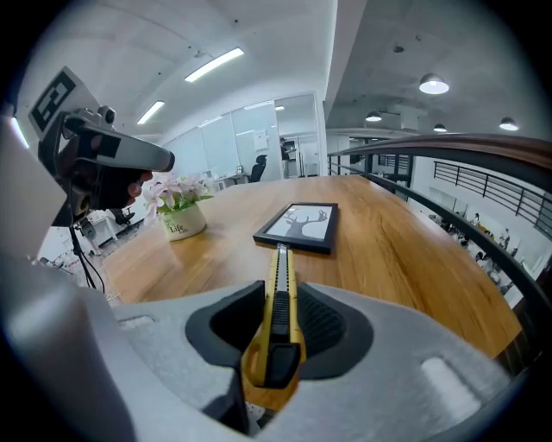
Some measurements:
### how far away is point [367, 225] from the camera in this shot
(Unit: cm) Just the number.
24.8

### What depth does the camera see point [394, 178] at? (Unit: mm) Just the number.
4448

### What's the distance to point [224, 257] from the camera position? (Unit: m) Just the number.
0.227

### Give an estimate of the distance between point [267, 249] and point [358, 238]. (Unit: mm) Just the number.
170

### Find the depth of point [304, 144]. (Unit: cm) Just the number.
403.8

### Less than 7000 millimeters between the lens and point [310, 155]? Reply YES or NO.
YES

